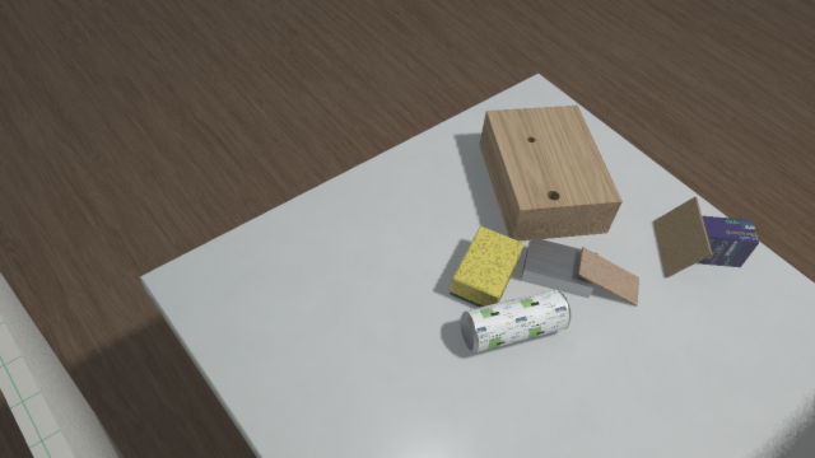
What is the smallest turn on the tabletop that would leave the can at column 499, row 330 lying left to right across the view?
18°.
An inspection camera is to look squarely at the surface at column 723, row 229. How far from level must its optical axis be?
90°.
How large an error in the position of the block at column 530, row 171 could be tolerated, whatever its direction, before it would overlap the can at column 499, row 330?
0.107m.
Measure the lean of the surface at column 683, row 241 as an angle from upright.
32°.
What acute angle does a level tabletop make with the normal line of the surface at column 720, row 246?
2°.
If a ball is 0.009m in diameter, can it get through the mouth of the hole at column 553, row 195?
Yes.
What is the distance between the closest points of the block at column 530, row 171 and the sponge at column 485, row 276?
0.024m.
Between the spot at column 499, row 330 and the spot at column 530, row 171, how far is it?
0.257m.
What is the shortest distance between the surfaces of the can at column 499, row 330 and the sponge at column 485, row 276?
0.005m.
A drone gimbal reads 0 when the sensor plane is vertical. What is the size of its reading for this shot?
51°.
